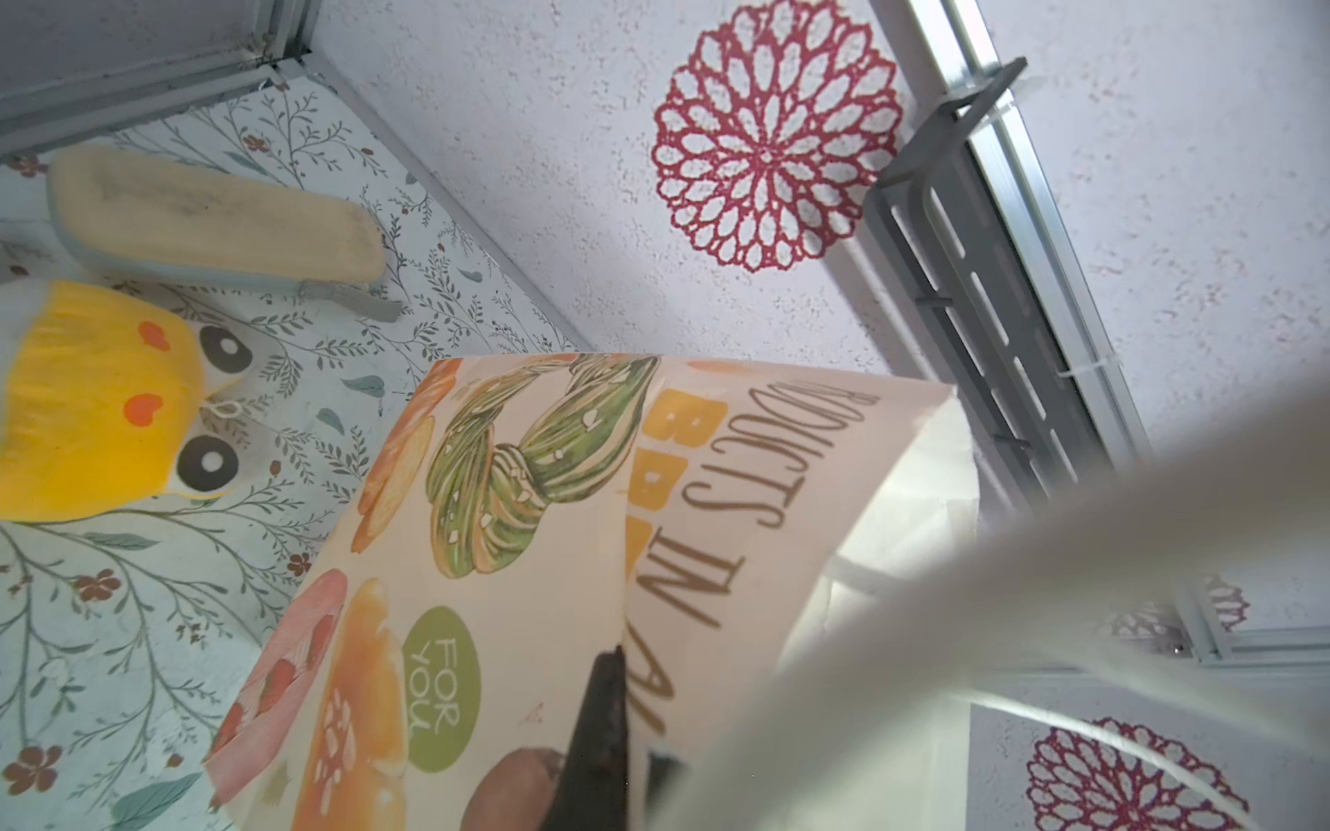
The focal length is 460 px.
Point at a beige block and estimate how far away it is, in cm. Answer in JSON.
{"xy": [215, 222], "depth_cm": 30.5}
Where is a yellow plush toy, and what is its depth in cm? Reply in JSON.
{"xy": [93, 403], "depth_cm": 21.5}
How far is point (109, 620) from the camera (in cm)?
24.8
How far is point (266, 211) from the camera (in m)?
0.330
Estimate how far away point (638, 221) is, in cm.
49.4
